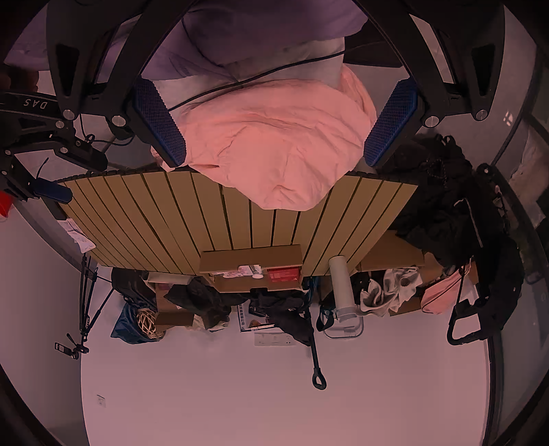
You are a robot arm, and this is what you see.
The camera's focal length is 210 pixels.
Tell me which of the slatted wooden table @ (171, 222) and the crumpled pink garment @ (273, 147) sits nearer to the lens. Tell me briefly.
Looks like the crumpled pink garment.

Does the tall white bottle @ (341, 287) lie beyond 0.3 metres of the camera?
Yes.

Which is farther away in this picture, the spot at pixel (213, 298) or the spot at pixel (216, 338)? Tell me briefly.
The spot at pixel (216, 338), by depth.

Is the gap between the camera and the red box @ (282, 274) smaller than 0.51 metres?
No.

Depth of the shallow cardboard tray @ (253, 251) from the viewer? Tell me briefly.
0.620 metres.

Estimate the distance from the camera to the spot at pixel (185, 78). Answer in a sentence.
The spot at pixel (185, 78) sits about 0.218 metres away.

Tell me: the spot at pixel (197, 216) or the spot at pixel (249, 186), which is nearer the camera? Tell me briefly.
Closer: the spot at pixel (249, 186)

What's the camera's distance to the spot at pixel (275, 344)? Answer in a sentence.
It's roughly 1.151 metres from the lens.

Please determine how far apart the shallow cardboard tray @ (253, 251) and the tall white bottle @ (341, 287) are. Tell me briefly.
Approximately 0.304 metres.

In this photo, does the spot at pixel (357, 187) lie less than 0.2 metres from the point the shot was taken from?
No.

